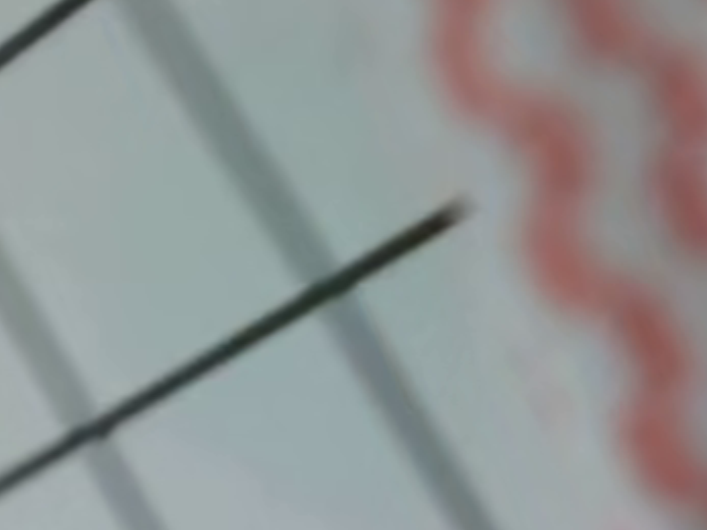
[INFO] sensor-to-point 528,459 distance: 13.9 cm
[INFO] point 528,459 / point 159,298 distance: 5.0 cm
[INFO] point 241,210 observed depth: 15.0 cm
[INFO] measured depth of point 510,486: 13.9 cm
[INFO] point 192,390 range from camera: 15.3 cm
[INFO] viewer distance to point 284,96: 14.8 cm
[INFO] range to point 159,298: 15.5 cm
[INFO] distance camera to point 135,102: 15.5 cm
